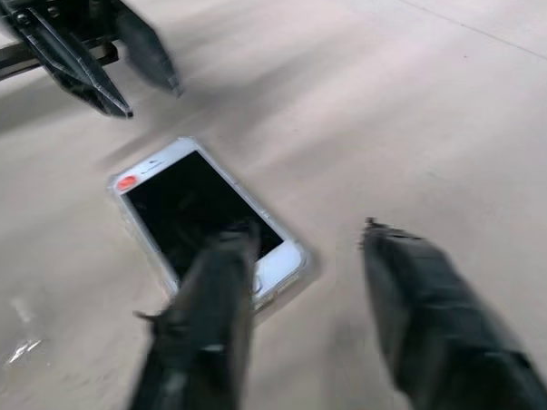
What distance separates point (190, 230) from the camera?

177 mm

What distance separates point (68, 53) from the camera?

163 mm

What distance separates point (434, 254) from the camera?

75 mm

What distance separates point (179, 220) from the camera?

182 mm

